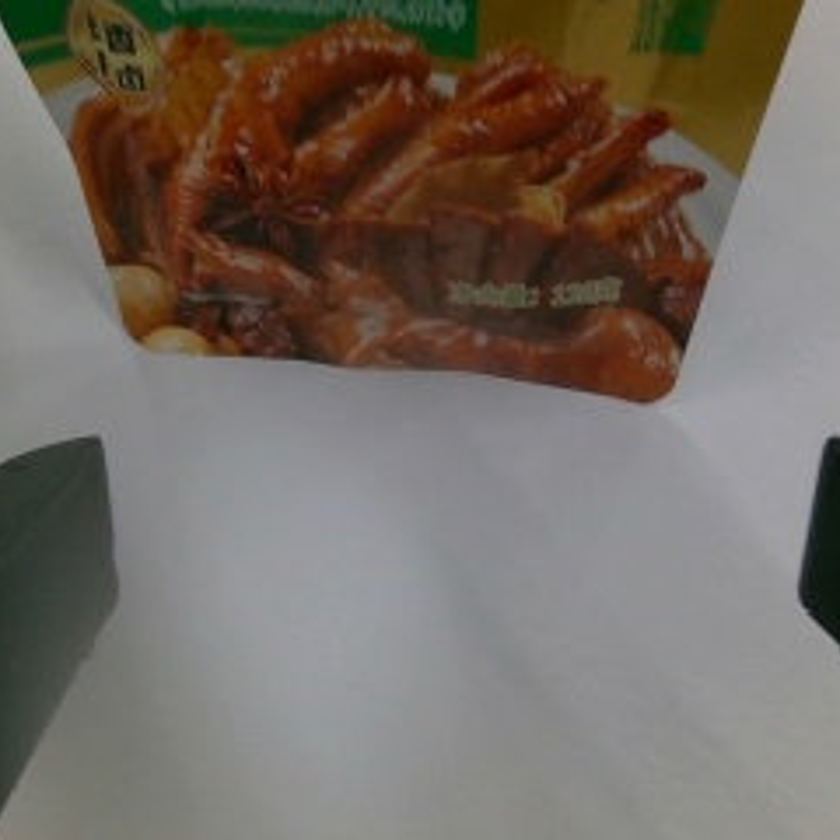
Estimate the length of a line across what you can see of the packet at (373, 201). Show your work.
Real size ≈ 15.6 cm
Opposite edges: (89, 201), (729, 201)
Size in the image = 729 - 89 = 640 px
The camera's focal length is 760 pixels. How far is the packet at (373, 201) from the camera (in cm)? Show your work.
Distance from the camera = focal length * real size / size in the image = 760 * 15.6 / 640 = 18.5 cm
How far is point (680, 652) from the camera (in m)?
0.178
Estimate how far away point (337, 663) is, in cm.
18.3
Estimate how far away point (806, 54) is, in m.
0.276
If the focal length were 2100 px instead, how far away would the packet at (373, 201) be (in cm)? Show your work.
Distance from the camera = focal length * real size / size in the image = 2100 * 15.6 / 640 = 51.2 cm
